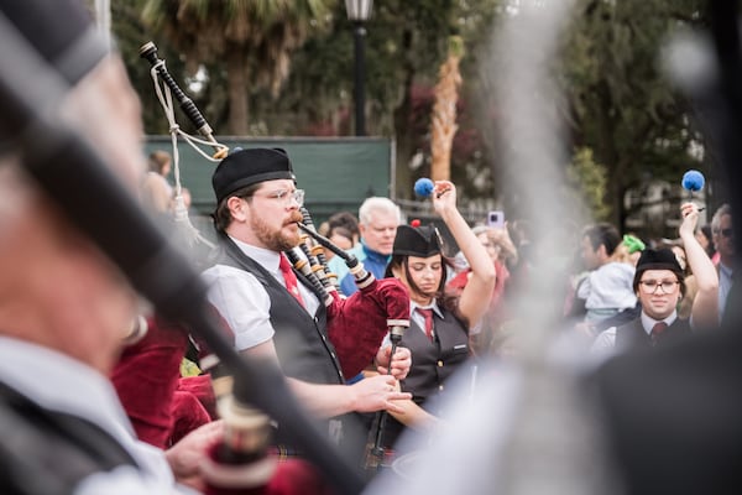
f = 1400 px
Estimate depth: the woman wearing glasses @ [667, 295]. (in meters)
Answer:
4.935
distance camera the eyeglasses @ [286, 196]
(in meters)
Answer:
3.898
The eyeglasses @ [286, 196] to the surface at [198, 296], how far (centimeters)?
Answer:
198.1
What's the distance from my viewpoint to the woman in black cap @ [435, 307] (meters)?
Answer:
4.658
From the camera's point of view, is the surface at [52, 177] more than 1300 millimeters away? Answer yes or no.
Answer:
yes
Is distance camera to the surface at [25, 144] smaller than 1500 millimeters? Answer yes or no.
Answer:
no
